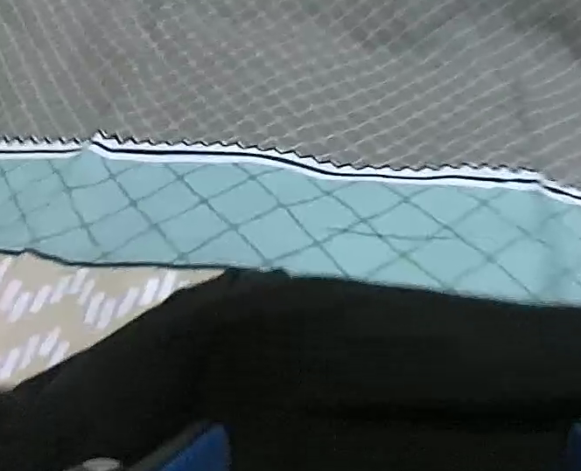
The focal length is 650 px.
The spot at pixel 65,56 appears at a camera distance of 38.2 cm.
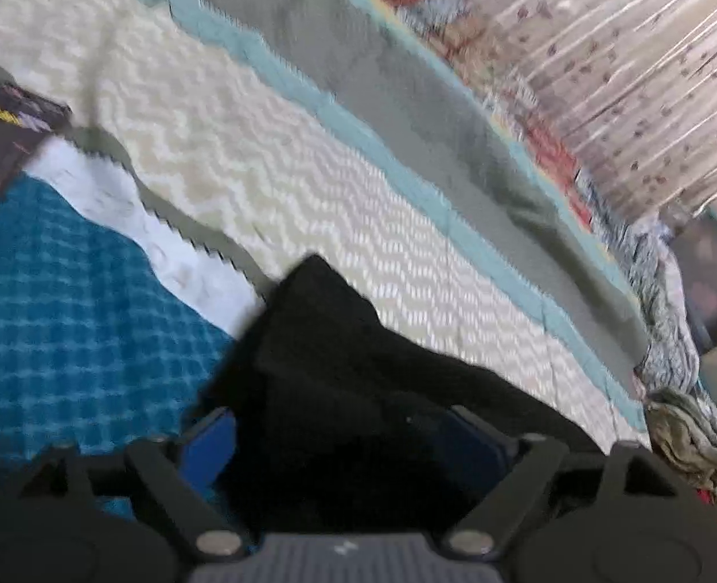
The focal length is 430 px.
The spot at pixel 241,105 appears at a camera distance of 37.0 cm.
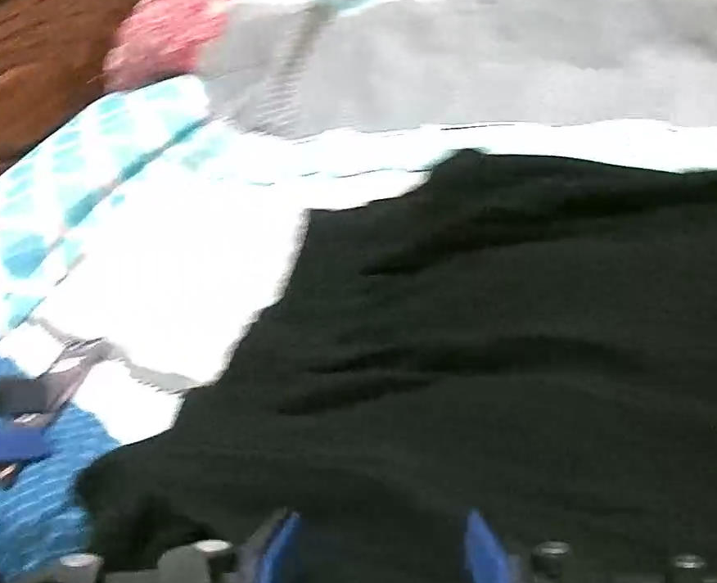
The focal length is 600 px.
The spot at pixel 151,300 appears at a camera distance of 50.7 cm.
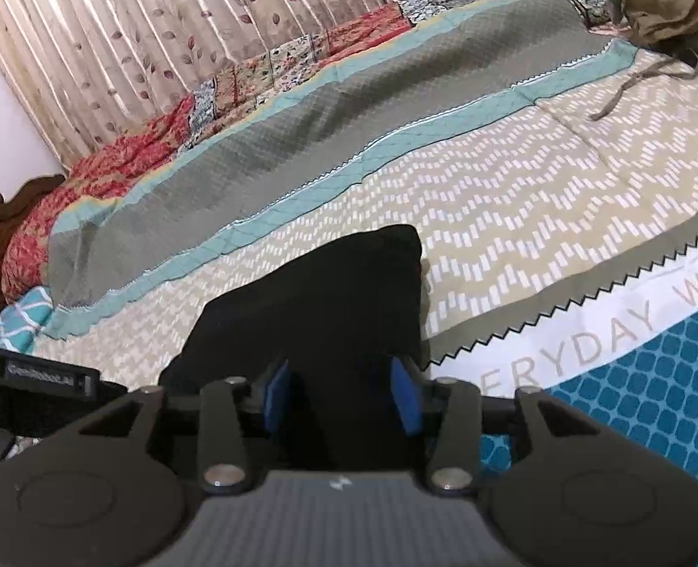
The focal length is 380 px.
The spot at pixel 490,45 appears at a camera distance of 50.6 cm.
